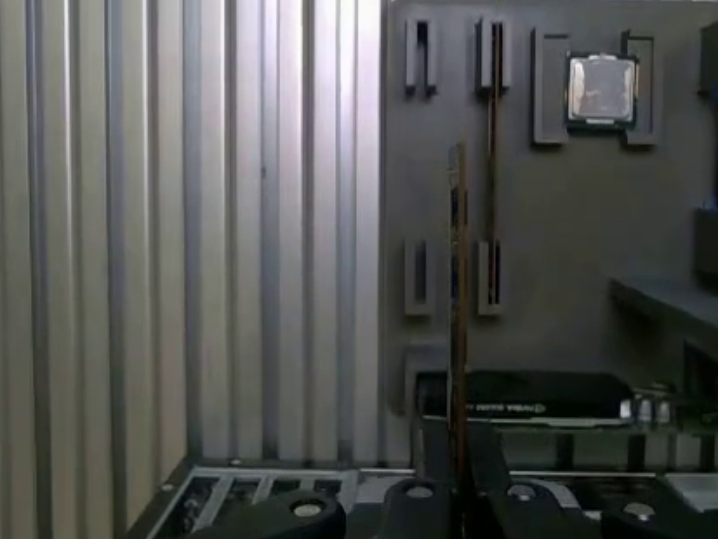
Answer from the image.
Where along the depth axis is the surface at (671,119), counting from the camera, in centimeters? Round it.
34 cm

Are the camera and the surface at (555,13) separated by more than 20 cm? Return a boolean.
true

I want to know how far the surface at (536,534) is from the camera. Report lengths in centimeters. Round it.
10 cm

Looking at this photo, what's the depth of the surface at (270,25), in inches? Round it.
14 in

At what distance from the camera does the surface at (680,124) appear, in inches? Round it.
13 in

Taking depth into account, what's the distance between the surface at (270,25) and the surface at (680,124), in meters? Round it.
0.22 m

